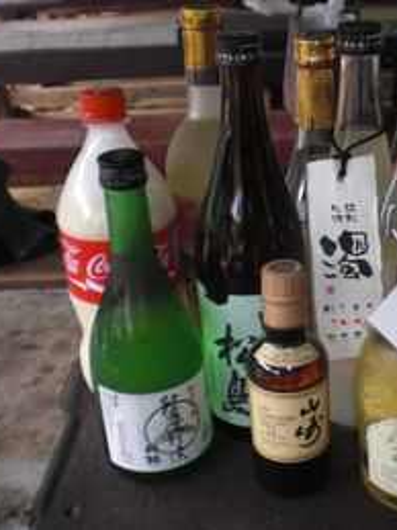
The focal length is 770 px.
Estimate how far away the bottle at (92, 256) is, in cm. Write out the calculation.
Edge pixels: (119, 88), (91, 388)
Actual size ≈ 24.2 cm
Size in the image = sqrt((119 - 91)^2 + (388 - 88)^2) = 301 px
Distance from the camera = focal length * actual size / size in the image = 770 * 24.2 / 301 = 61.9 cm
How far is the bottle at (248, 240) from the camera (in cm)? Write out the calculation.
Edge pixels: (250, 32), (248, 428)
Actual size ≈ 29.4 cm
Size in the image = sqrt((250 - 248)^2 + (428 - 32)^2) = 396 px
Distance from the camera = focal length * actual size / size in the image = 770 * 29.4 / 396 = 57.2 cm
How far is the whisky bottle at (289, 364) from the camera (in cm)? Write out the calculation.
Edge pixels: (285, 259), (291, 497)
Actual size ≈ 16.5 cm
Size in the image = sqrt((291 - 285)^2 + (497 - 259)^2) = 238 px
Distance from the camera = focal length * actual size / size in the image = 770 * 16.5 / 238 = 53.4 cm
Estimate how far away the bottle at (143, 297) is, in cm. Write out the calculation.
Edge pixels: (114, 148), (163, 474)
Actual size ≈ 23.4 cm
Size in the image = sqrt((163 - 114)^2 + (474 - 148)^2) = 330 px
Distance from the camera = focal length * actual size / size in the image = 770 * 23.4 / 330 = 54.6 cm
